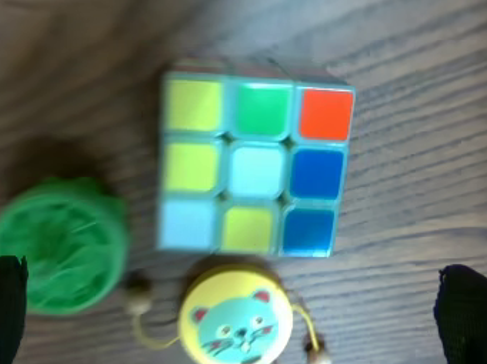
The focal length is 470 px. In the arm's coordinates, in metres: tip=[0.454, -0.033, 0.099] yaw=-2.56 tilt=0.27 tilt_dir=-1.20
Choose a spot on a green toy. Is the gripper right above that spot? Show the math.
Green toy: pixel (59, 227)
Going straight down, the gripper lands at: (223, 197)
Gap right in the picture ≈ -0.061 m
Gap up in the picture ≈ -0.025 m
Picture right, in the arm's axes = (cos(yaw), sin(yaw)) = (cos(-2.56), sin(-2.56)) = (-0.836, -0.549)
Picture up, in the arm's axes = (-sin(yaw), cos(yaw)) = (0.549, -0.836)
Move = gap right × picture right + gap up × picture up = -0.061 × (-0.836, -0.549) + (-0.025) × (0.549, -0.836) = (0.037, 0.054) m
Target = tip + move = (0.454, -0.033) + (0.037, 0.054) = (0.491, 0.021) m
Distance to move = √(0.037² + 0.054²) = 0.065 m
Lined up (within 0.02 m)? 0.065 ≥ 0.02, so no
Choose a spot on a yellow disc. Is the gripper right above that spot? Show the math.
Yellow disc: pixel (237, 309)
Going straight down, the gripper lands at: (223, 197)
Gap right in the picture ≈ 0.008 m
Gap up in the picture ≈ -0.071 m
Picture right, in the arm's axes = (cos(yaw), sin(yaw)) = (cos(-2.56), sin(-2.56)) = (-0.836, -0.549)
Picture up, in the arm's axes = (-sin(yaw), cos(yaw)) = (0.549, -0.836)
Move = gap right × picture right + gap up × picture up = 0.008 × (-0.836, -0.549) + (-0.071) × (0.549, -0.836) = (-0.046, 0.055) m
Target = tip + move = (0.454, -0.033) + (-0.046, 0.055) = (0.408, 0.022) m
Distance to move = √((-0.046)² + 0.055²) = 0.072 m
Lined up (within 0.02 m)? 0.072 ≥ 0.02, so no
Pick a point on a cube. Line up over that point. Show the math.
Cube: pixel (256, 112)
Going straight down, the gripper lands at: (223, 197)
Gap right in the picture ≈ 0.010 m
Gap up in the picture ≈ 0.027 m
Picture right, in the arm's axes = (cos(yaw), sin(yaw)) = (cos(-2.56), sin(-2.56)) = (-0.836, -0.549)
Picture up, in the arm's axes = (-sin(yaw), cos(yaw)) = (0.549, -0.836)
Move = gap right × picture right + gap up × picture up = 0.010 × (-0.836, -0.549) + 0.027 × (0.549, -0.836) = (0.006, -0.028) m
Target = tip + move = (0.454, -0.033) + (0.006, -0.028) = (0.460, -0.061) m
Distance to move = √(0.006² + (-0.028)²) = 0.029 m
Already lined up (within 0.02 m)? 0.029 ≥ 0.02, so no
